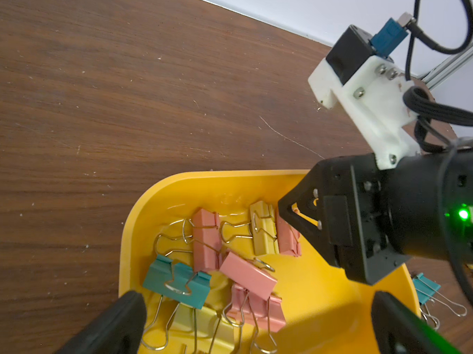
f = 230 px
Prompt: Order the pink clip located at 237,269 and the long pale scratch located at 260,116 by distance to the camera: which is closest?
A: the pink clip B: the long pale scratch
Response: A

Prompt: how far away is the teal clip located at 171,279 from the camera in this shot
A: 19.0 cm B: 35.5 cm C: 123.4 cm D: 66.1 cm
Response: A

